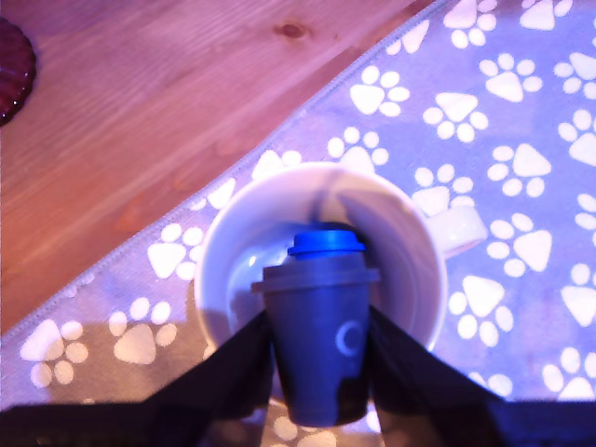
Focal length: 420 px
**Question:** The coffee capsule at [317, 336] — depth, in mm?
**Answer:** The camera is separated from the coffee capsule at [317, 336] by 101 millimetres.

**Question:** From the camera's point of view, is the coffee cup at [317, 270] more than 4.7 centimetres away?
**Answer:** yep

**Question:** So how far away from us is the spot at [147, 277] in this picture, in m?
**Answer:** Along the camera's viewing axis, the spot at [147, 277] is 0.217 metres out.

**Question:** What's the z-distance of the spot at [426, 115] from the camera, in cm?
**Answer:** The distance between the lens and the spot at [426, 115] is 23.6 centimetres.

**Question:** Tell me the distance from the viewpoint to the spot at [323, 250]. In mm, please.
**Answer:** The spot at [323, 250] sits 116 millimetres from the camera.

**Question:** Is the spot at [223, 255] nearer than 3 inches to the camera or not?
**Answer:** nope

